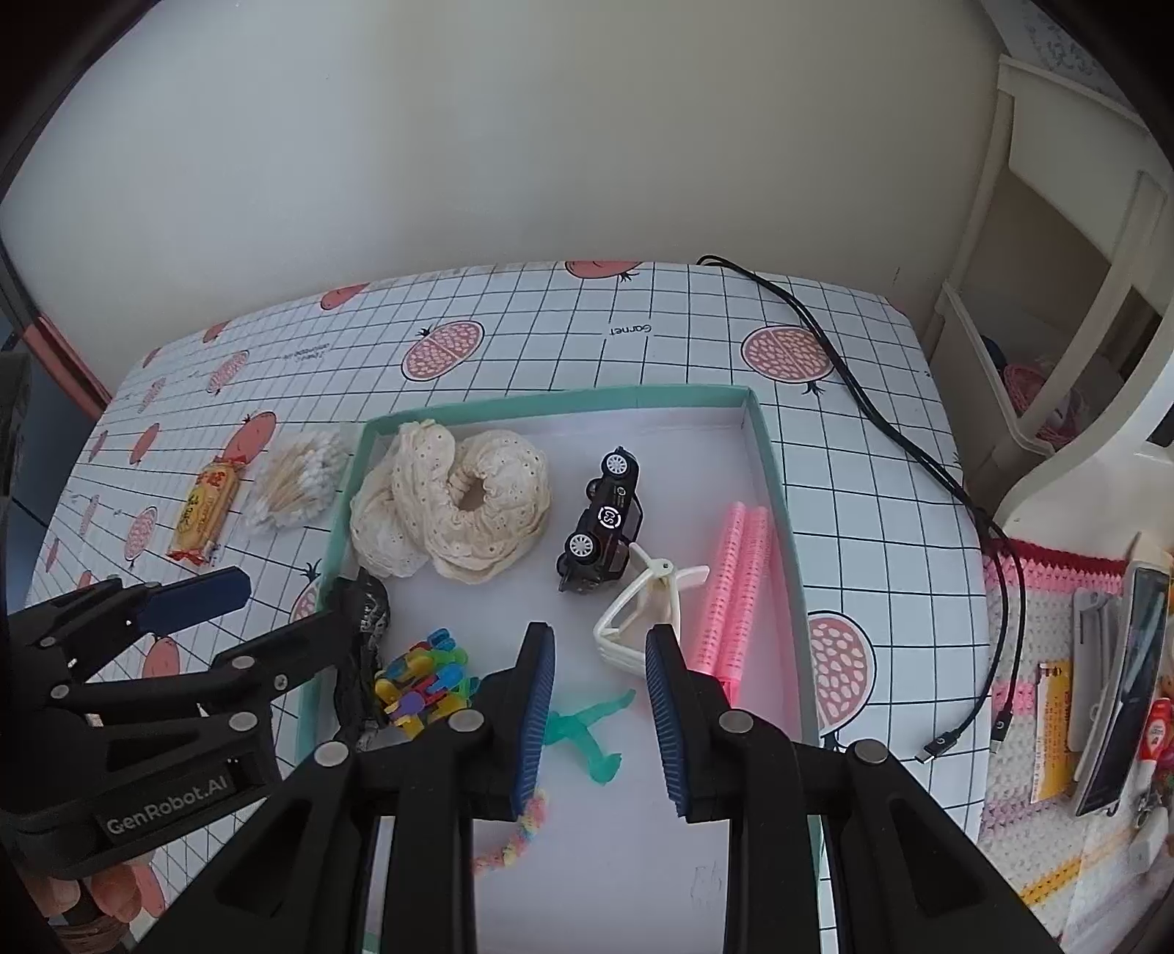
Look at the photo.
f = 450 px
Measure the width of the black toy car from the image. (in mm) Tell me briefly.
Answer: The black toy car: about 27 millimeters.
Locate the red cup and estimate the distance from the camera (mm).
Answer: I can't tell, because I don't see any red cup.
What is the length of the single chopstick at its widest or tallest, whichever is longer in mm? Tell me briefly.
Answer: This image doesn't seem to have a single chopstick in it.
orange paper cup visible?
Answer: No.
